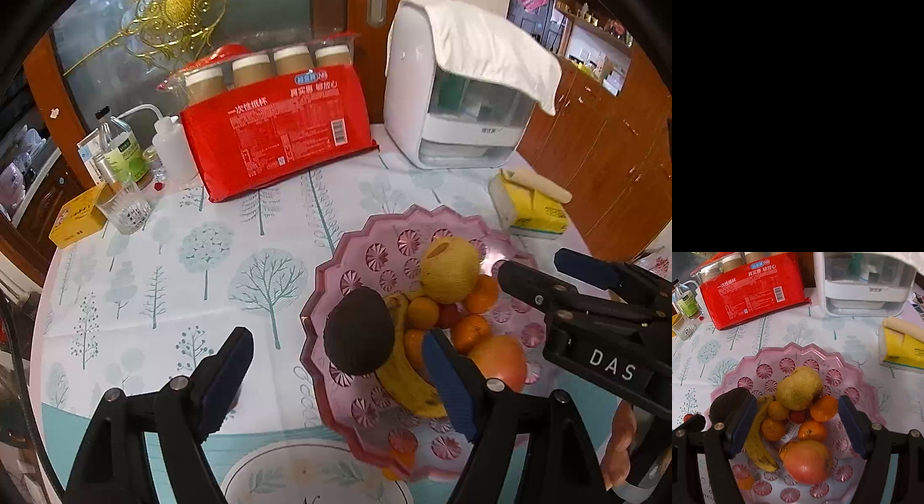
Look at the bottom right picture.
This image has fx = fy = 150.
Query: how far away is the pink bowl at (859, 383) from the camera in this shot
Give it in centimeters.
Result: 21 cm
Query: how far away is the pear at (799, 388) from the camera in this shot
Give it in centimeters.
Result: 19 cm
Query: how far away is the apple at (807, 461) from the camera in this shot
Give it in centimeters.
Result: 14 cm
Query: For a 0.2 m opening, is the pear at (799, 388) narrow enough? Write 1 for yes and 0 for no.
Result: 1
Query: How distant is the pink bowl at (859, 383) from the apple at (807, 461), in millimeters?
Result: 135 mm
